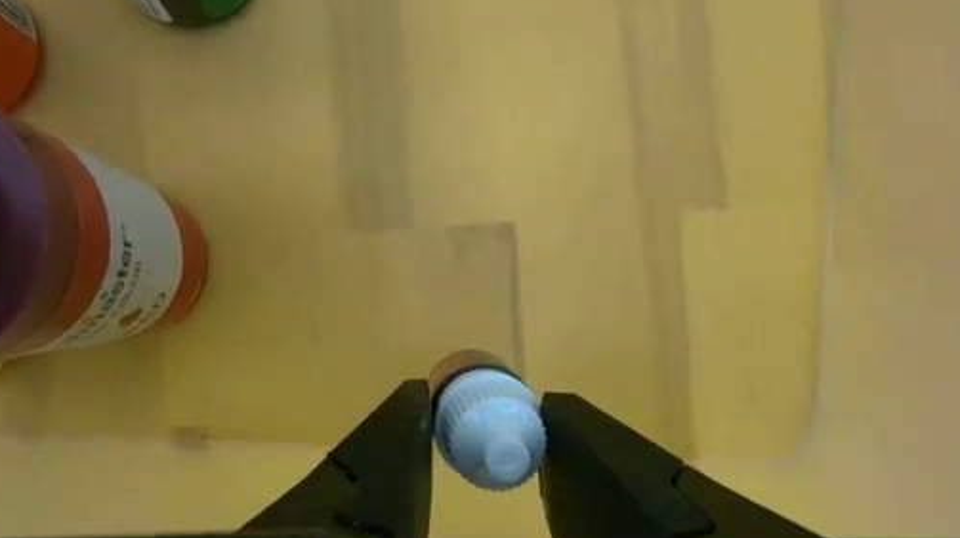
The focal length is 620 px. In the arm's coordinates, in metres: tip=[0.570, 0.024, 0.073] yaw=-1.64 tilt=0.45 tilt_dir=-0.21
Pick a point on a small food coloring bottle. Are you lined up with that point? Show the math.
Small food coloring bottle: at (485, 430)
Where the gripper would land: (492, 411)
Gap right in the picture ≈ -0.005 m
Gap up in the picture ≈ -0.001 m
Picture right, in the arm's axes = (cos(yaw), sin(yaw)) = (cos(-1.64), sin(-1.64)) = (-0.069, -0.998)
Picture up, in the arm's axes = (-sin(yaw), cos(yaw)) = (0.998, -0.069)
Move = gap right × picture right + gap up × picture up = -0.005 × (-0.069, -0.998) + (-0.001) × (0.998, -0.069) = (-0.001, 0.005) m
Goal = tip + move = (0.570, 0.024) + (-0.001, 0.005) = (0.569, 0.029) m
Distance to move = √((-0.001)² + 0.005²) = 0.005 m
Lined up (within 0.02 m)? 0.005 < 0.02, so yes
